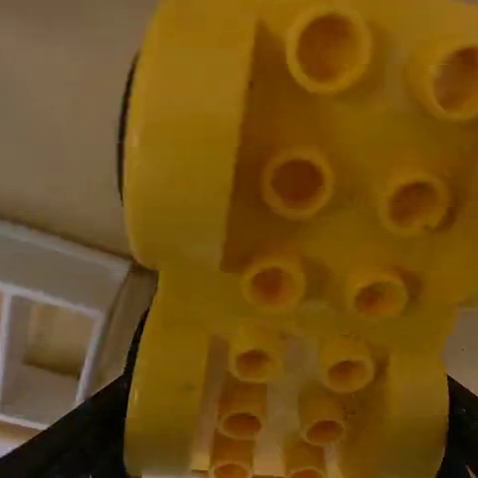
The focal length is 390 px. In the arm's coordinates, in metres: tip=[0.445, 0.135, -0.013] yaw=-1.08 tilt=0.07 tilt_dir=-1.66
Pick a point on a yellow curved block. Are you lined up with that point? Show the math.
Yellow curved block: at (352, 169)
Going straight down, the gripper lands at: (281, 383)
Gap right in the image ≈ 0.009 m
Gap up in the image ≈ 0.059 m
Image right, in the arm's axes = (cos(yaw), sin(yaw)) = (cos(-1.08), sin(-1.08)) = (0.471, -0.882)
Image up, in the arm's axes = (-sin(yaw), cos(yaw)) = (0.882, 0.471)
Move = gap right × image right + gap up × image up = 0.009 × (0.471, -0.882) + 0.059 × (0.882, 0.471) = (0.056, 0.020) m
Target = tip + move = (0.445, 0.135) + (0.056, 0.020) = (0.501, 0.155) m
Distance to move = √(0.056² + 0.020²) = 0.059 m
Lined up (within 0.02 m)? 0.059 ≥ 0.02, so no
